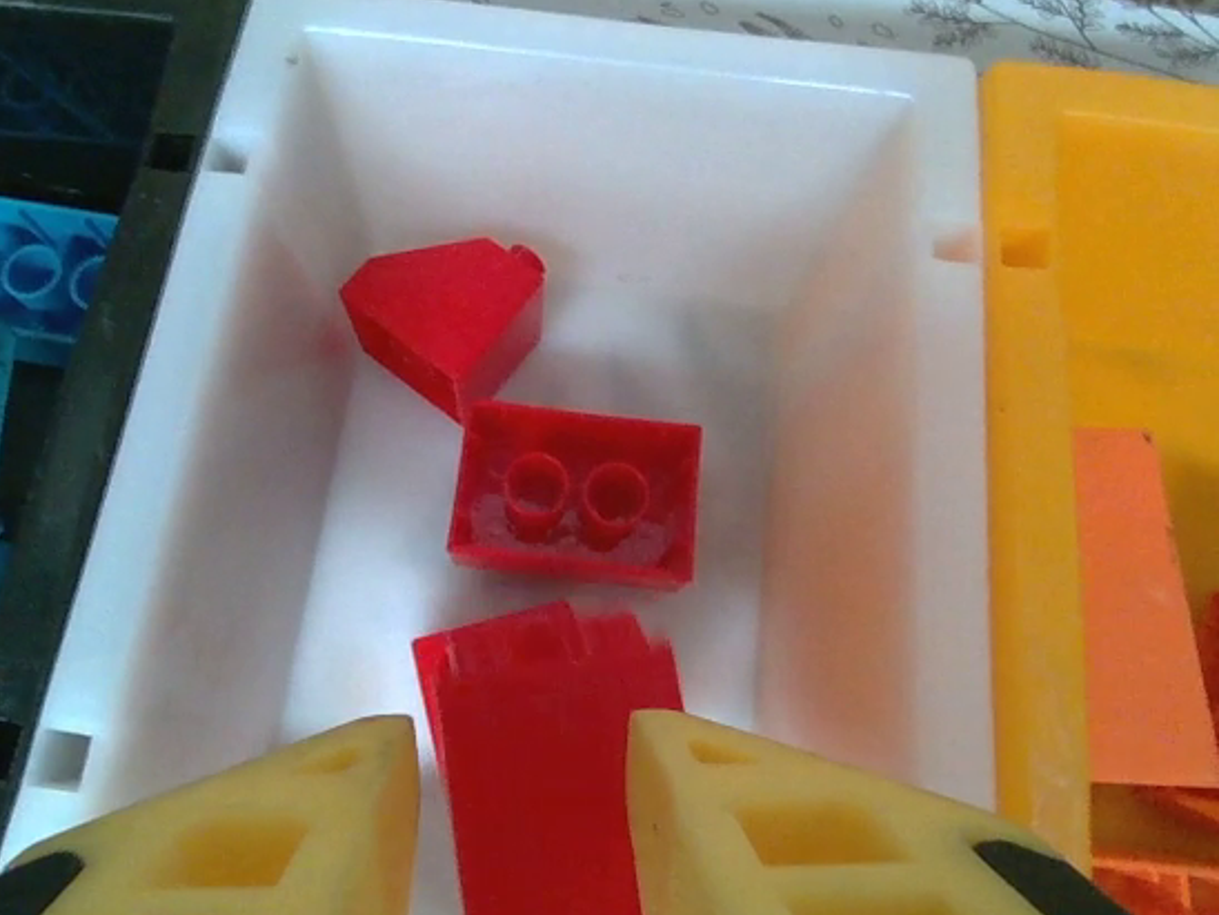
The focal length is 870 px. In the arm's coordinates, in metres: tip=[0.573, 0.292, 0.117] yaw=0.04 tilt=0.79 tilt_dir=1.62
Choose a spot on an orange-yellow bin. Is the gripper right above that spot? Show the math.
Orange-yellow bin: pixel (1019, 446)
Where the gripper would land: (526, 751)
Error right in the picture ≈ 0.070 m
Error up in the picture ≈ 0.038 m
Picture right, in the arm's axes = (cos(yaw), sin(yaw)) = (cos(0.04), sin(0.04)) = (0.999, 0.040)
Picture up, in the arm's axes = (-sin(yaw), cos(yaw)) = (-0.040, 0.999)
Move = error right × picture right + error up × picture up = 0.070 × (0.999, 0.040) + 0.038 × (-0.040, 0.999) = (0.068, 0.041) m
New position = tip + move = (0.573, 0.292) + (0.068, 0.041) = (0.641, 0.333) m
Length of the move = √(0.068² + 0.041²) = 0.079 m
Lined up (within 0.02 m)? 0.079 ≥ 0.02, so no
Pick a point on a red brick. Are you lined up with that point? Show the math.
Red brick: pixel (548, 702)
Where the gripper would land: (526, 751)
Error right in the picture ≈ 0.003 m
Error up in the picture ≈ 0.007 m
Picture right, in the arm's axes = (cos(yaw), sin(yaw)) = (cos(0.04), sin(0.04)) = (0.999, 0.040)
Picture up, in the arm's axes = (-sin(yaw), cos(yaw)) = (-0.040, 0.999)
Move = error right × picture right + error up × picture up = 0.003 × (0.999, 0.040) + 0.007 × (-0.040, 0.999) = (0.003, 0.007) m
New position = tip + move = (0.573, 0.292) + (0.003, 0.007) = (0.576, 0.299) m
Length of the move = √(0.003² + 0.007²) = 0.008 m
Lined up (within 0.02 m)? 0.008 < 0.02, so yes
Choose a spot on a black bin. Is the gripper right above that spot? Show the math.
Black bin: pixel (114, 317)
Where the gripper would land: (526, 751)
Error right in the picture ≈ -0.060 m
Error up in the picture ≈ 0.061 m
Picture right, in the arm's axes = (cos(yaw), sin(yaw)) = (cos(0.04), sin(0.04)) = (0.999, 0.040)
Picture up, in the arm's axes = (-sin(yaw), cos(yaw)) = (-0.040, 0.999)
Move = error right × picture right + error up × picture up = -0.060 × (0.999, 0.040) + 0.061 × (-0.040, 0.999) = (-0.062, 0.059) m
New position = tip + move = (0.573, 0.292) + (-0.062, 0.059) = (0.511, 0.351) m
Length of the move = √((-0.062)² + 0.059²) = 0.086 m
Lined up (within 0.02 m)? 0.086 ≥ 0.02, so no
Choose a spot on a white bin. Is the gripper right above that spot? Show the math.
White bin: pixel (619, 45)
Where the gripper would land: (526, 751)
Error right in the picture ≈ 0.018 m
Error up in the picture ≈ 0.109 m
Picture right, in the arm's axes = (cos(yaw), sin(yaw)) = (cos(0.04), sin(0.04)) = (0.999, 0.040)
Picture up, in the arm's axes = (-sin(yaw), cos(yaw)) = (-0.040, 0.999)
Move = error right × picture right + error up × picture up = 0.018 × (0.999, 0.040) + 0.109 × (-0.040, 0.999) = (0.014, 0.110) m
New position = tip + move = (0.573, 0.292) + (0.014, 0.110) = (0.587, 0.402) m
Length of the move = √(0.014² + 0.110²) = 0.111 m
Lined up (within 0.02 m)? 0.111 ≥ 0.02, so no
